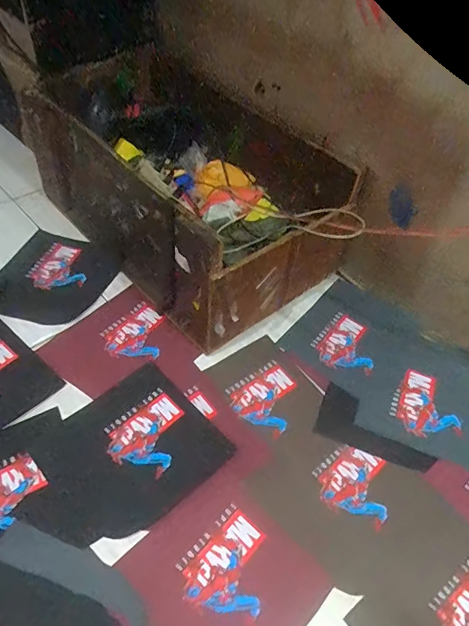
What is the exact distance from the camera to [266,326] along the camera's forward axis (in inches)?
31.68

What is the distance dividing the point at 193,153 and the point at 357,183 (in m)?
0.369

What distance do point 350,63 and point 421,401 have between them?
548 millimetres

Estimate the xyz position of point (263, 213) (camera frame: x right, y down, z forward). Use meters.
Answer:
(0.056, -0.194, 0.877)

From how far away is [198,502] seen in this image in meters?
0.597

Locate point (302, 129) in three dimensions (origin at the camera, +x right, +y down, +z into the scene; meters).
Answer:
(0.121, -0.329, 0.808)

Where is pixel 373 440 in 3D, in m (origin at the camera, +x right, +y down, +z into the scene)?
(0.213, 0.195, 0.689)

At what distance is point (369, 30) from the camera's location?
2.188 feet

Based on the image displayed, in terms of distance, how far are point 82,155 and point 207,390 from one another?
48.5cm

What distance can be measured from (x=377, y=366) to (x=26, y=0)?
865mm

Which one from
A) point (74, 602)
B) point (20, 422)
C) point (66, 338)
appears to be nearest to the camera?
point (74, 602)

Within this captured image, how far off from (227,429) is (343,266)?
1.322ft

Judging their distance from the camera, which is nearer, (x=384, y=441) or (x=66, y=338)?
(x=384, y=441)

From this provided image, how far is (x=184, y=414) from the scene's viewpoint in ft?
2.255

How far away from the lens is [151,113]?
944 millimetres

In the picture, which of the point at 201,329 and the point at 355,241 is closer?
the point at 201,329

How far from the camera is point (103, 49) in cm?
85.3

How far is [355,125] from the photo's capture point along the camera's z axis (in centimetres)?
73.3

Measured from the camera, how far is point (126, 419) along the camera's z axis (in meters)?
0.670

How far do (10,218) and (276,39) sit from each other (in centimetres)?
69.3

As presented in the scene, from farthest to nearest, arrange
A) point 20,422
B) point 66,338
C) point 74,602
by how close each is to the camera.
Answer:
1. point 66,338
2. point 20,422
3. point 74,602

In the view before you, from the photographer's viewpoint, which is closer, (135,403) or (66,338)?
(135,403)

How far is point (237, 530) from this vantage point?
582 mm
